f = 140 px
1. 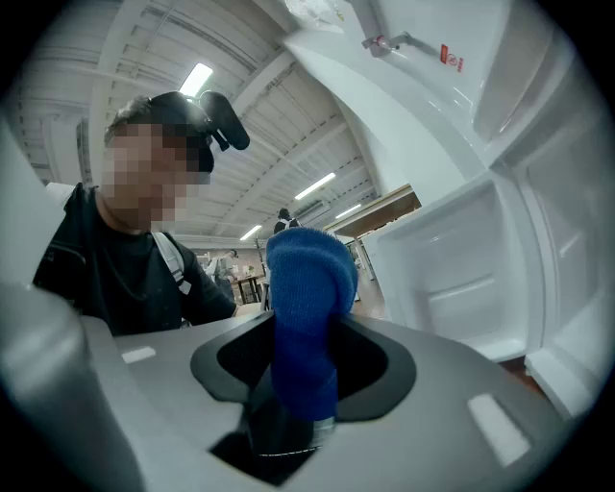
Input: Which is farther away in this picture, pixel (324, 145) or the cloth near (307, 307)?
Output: pixel (324, 145)
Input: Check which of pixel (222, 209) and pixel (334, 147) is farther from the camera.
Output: pixel (222, 209)
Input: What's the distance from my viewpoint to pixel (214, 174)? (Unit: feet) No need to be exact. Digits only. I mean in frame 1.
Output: 9
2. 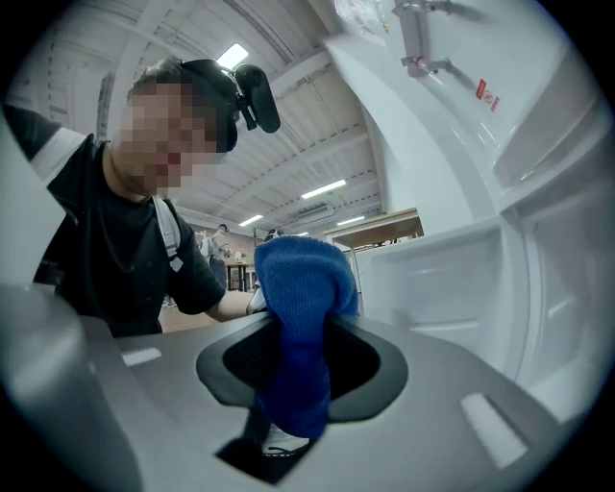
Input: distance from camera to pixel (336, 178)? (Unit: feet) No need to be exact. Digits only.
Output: 13
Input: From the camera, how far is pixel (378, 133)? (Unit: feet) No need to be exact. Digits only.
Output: 7
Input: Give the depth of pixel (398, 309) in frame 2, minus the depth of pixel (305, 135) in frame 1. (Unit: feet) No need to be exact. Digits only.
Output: -8
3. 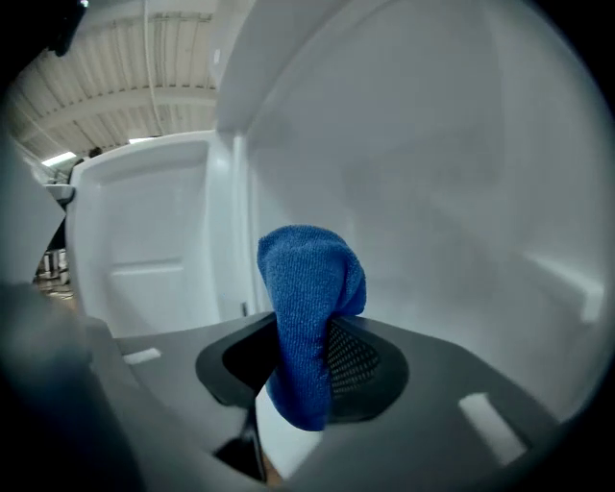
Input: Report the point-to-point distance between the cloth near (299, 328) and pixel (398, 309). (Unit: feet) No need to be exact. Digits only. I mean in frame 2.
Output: 1
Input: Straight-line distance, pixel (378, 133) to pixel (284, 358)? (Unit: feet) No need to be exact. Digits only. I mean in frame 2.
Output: 11
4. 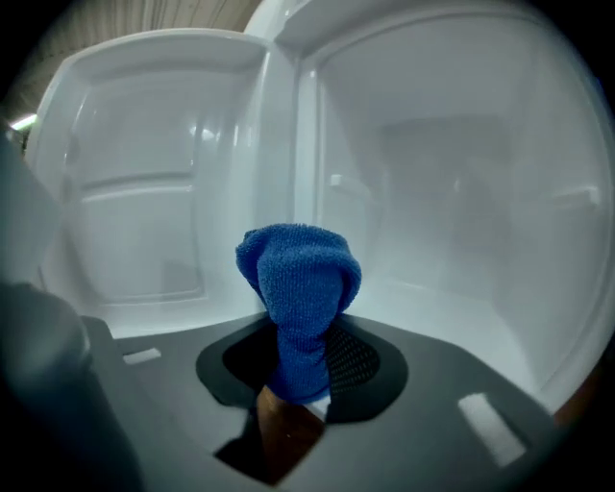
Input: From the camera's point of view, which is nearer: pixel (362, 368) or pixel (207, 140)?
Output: pixel (362, 368)
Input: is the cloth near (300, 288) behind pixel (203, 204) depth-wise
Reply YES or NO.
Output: NO
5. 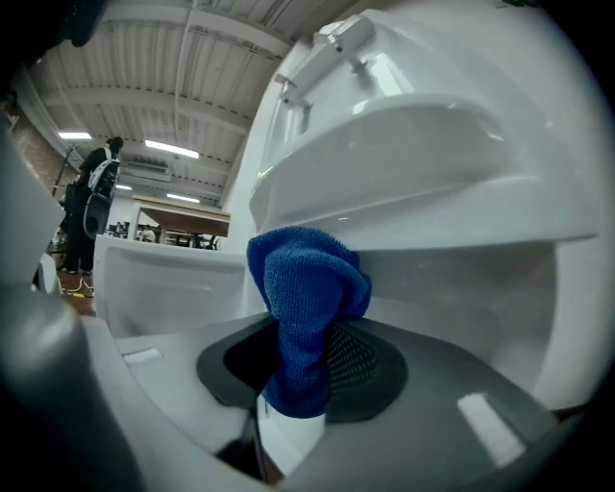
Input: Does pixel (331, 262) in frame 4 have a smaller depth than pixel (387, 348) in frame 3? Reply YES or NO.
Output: NO
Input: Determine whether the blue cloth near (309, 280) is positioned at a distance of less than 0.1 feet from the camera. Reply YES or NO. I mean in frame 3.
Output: NO
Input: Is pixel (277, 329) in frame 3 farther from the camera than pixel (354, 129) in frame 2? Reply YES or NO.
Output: NO
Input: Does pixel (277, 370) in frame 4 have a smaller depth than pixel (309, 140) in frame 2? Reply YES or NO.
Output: YES
